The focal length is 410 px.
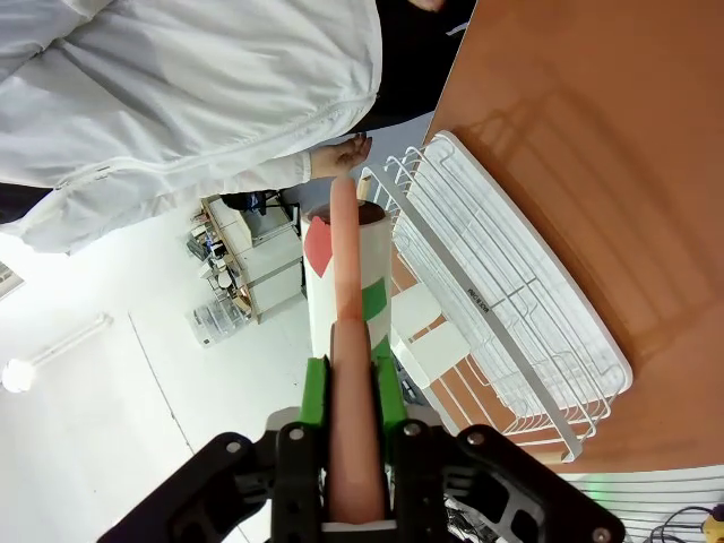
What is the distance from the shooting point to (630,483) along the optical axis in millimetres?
574

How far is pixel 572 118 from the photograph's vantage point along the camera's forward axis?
1.162ft

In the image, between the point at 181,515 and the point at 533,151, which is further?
the point at 533,151

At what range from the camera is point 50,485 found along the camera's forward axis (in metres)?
3.401

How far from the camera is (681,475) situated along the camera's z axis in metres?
0.446

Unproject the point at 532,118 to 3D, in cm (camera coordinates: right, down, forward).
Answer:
(18.7, -17.8, 40.1)

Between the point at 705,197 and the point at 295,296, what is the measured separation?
508.6 centimetres

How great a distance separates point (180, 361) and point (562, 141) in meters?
4.935

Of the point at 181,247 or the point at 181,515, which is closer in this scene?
the point at 181,515

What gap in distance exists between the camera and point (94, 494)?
3.537m

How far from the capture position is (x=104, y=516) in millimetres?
3457

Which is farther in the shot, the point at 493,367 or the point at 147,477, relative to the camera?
the point at 147,477

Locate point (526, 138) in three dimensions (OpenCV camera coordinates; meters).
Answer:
(0.187, -0.162, 0.423)

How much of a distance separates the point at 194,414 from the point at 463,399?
4.338m

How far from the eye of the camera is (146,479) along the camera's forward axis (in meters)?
3.807

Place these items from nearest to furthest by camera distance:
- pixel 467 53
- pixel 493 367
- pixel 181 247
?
pixel 467 53
pixel 493 367
pixel 181 247

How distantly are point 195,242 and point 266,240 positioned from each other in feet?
3.549

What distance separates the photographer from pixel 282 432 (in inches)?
4.11

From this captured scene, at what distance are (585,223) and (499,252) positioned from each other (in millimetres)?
138

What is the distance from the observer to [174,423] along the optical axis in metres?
4.183

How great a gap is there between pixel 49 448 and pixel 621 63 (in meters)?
5.679

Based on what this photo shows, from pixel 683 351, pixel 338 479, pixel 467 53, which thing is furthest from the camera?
pixel 467 53

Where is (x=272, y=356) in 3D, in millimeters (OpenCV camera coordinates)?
(-1096, 931, 4821)
